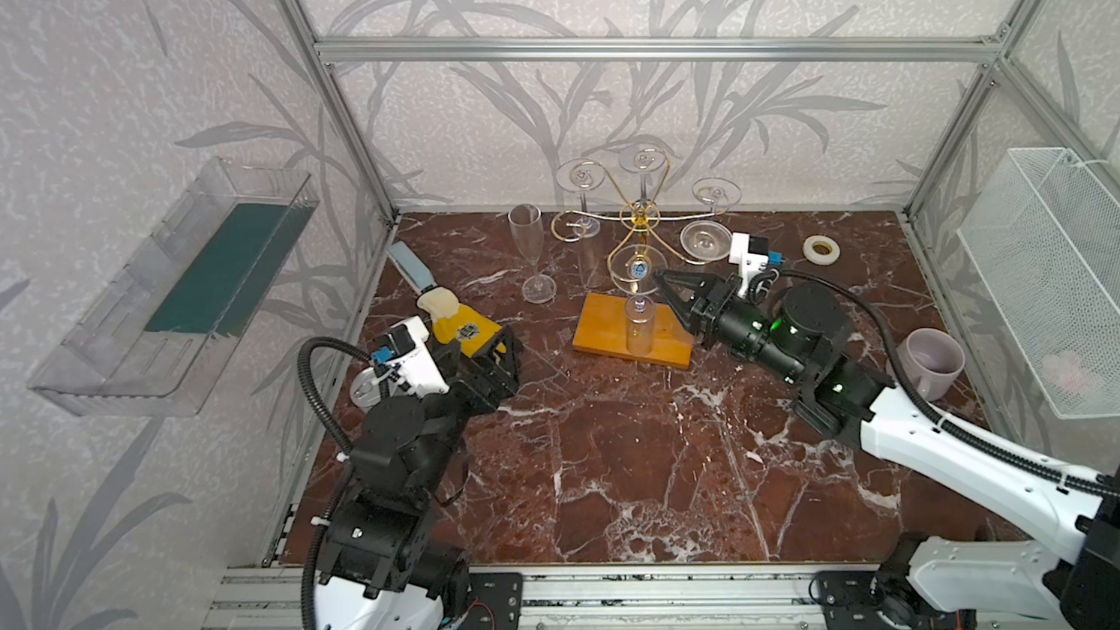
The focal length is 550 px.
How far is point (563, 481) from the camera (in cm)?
86.2
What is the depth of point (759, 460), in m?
0.880
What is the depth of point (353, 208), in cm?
114.8
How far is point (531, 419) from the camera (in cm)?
92.8
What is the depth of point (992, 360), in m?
1.031
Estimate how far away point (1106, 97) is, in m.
0.792
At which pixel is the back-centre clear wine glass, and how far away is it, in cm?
(638, 160), 83.0 cm
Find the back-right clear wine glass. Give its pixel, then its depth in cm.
(716, 194), 80.0 cm
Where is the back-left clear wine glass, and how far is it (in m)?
(578, 179), 0.796 m
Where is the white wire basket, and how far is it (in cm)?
(1108, 316), 63.6 cm
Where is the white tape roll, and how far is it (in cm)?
(818, 250), 116.2 cm
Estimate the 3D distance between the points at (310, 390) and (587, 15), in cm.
73.4
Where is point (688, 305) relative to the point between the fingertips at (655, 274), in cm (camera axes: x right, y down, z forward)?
3.6, 3.4, -4.8
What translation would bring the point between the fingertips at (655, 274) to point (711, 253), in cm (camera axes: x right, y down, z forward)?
7.5, -2.6, 3.7
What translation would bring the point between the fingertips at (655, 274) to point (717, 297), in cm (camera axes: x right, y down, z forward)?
6.5, 2.3, -7.5
